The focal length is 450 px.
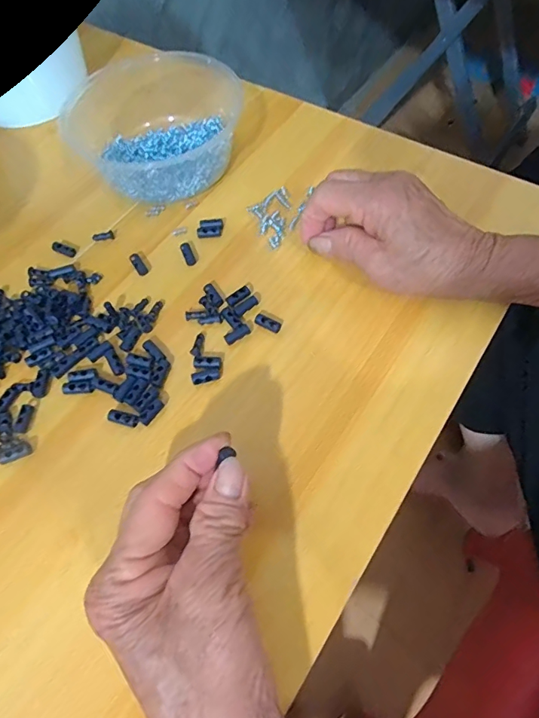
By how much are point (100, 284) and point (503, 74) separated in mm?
1101

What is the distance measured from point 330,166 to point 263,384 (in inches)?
8.50

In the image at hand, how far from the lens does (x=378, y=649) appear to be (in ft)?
2.097

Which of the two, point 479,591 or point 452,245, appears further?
point 479,591

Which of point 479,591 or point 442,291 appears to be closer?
point 442,291

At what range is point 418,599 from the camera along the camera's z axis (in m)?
0.666

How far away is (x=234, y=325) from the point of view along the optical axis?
311 millimetres

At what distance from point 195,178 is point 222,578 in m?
0.301

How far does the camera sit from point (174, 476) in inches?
7.89

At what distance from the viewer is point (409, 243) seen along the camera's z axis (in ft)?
0.903

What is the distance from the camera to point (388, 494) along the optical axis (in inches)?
10.06

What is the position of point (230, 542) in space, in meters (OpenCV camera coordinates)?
(-0.017, 0.079, 0.194)

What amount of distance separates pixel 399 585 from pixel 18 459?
1.945 feet

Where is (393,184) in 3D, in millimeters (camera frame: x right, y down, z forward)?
(77, -108, 277)

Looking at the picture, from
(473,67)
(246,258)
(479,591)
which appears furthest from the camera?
(473,67)

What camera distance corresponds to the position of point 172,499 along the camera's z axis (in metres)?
0.200

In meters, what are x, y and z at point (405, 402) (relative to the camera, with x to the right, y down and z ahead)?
(0.085, 0.027, 0.278)

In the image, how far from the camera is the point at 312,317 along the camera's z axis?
0.317 meters

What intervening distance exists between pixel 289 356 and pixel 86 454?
143 mm

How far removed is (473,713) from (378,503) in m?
0.451

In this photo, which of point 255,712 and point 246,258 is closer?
point 255,712

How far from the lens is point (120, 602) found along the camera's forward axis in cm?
17.9

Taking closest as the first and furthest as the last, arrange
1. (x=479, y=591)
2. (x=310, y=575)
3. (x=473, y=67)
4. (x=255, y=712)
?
(x=255, y=712)
(x=310, y=575)
(x=479, y=591)
(x=473, y=67)
